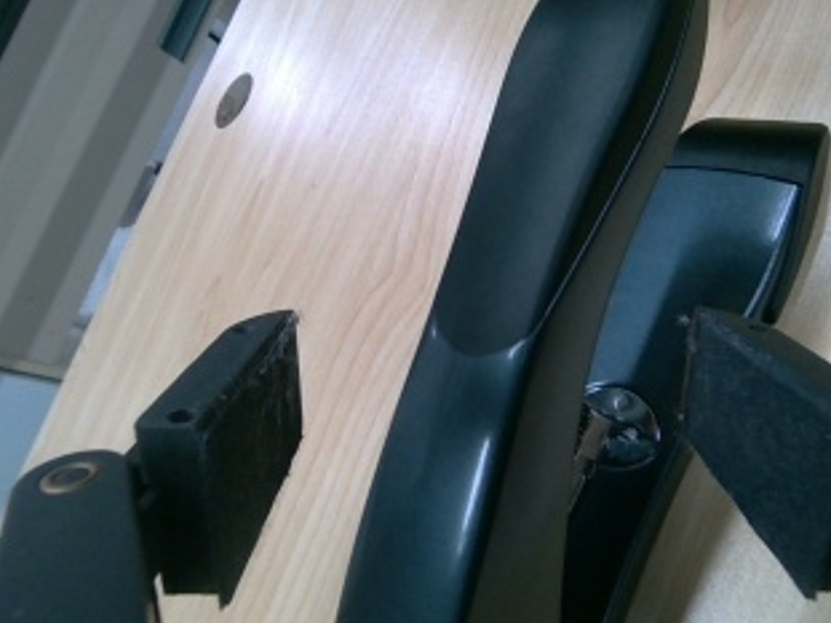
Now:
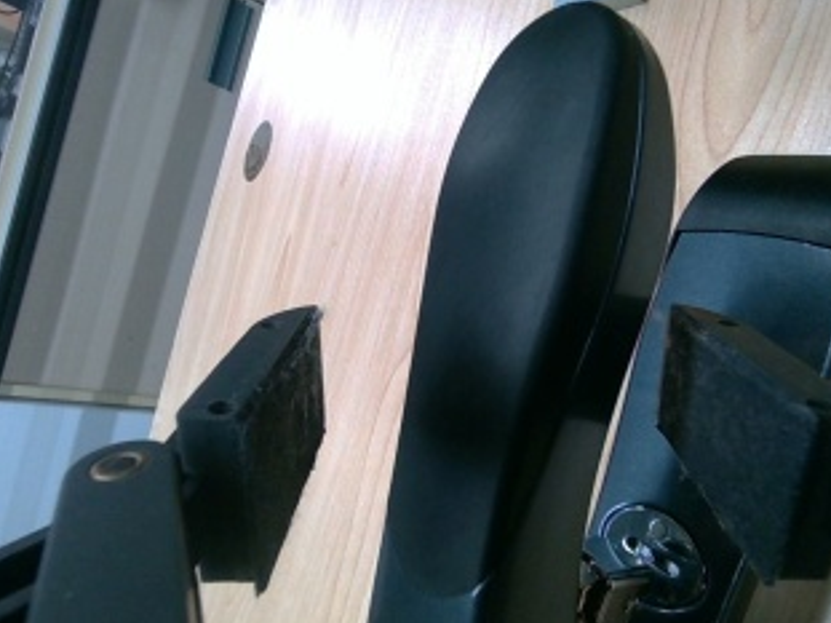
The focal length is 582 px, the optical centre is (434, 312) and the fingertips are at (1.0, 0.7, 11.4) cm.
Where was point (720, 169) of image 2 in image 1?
[694, 126]
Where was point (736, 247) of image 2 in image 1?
[705, 180]
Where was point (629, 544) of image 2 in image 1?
[596, 411]
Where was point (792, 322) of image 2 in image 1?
[745, 235]
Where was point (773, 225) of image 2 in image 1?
[737, 164]
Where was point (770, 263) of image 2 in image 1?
[732, 192]
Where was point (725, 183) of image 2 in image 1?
[699, 135]
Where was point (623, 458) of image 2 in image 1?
[597, 349]
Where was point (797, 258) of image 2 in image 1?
[753, 188]
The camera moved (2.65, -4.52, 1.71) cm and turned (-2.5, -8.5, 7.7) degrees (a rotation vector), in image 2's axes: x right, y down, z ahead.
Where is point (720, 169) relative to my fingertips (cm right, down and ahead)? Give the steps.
Same point in image 1: (694, 126)
Lens distortion: small
With the camera's turn undone = (694, 126) rotated by (2.5, 8.5, -7.7) degrees = (778, 38)
Parallax in y = 38 − 169 = -131 px
Pixels from centre = 38 − 312 = -274 px
Depth = (focal length × move down − pixels from centre × move ahead) / parallax = (582 × (-4.52) − (-274) × 1.71) / (-131) = (-2630.64 − (-468.54)) / (-131) = -2162.1 / (-131) = 16.5 cm
Right of the camera = (x − centre x) × depth / focal length = (720 − 434) × 16.5 / 582 = 8.1 cm
Down from the camera = (y − centre y) × depth / focal length = (169 − 312) × 16.5 / 582 = -4.1 cm
From the fingertips = (right, down, depth) − fingertips = (8.1, -4.1, 16.5) − (1.0, 0.7, 11.4) = (7.1, -4.8, 5.1) cm
Would the fingertips close on that exact spot? no
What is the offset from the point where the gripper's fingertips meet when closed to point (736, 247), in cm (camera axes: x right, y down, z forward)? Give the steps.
Same point in image 1: (705, 180)
Lens distortion: small
With the camera's turn undone = (705, 180) rotated by (2.5, 8.5, -7.7) degrees = (798, 96)
Parallax in y = 96 − 247 = -151 px
Pixels from centre = 96 − 312 = -216 px
Depth = (focal length × move down − pixels from centre × move ahead) / parallax = (582 × (-4.52) − (-216) × 1.71) / (-151) = (-2630.64 − (-369.36)) / (-151) = -2261.28 / (-151) = 15.0 cm
Right of the camera = (x − centre x) × depth / focal length = (736 − 434) × 15.0 / 582 = 7.8 cm
Down from the camera = (y − centre y) × depth / focal length = (247 − 312) × 15.0 / 582 = -1.7 cm
From the fingertips = (right, down, depth) − fingertips = (7.8, -1.7, 15.0) − (1.0, 0.7, 11.4) = (6.8, -2.4, 3.6) cm
Would the fingertips close on that exact spot? no
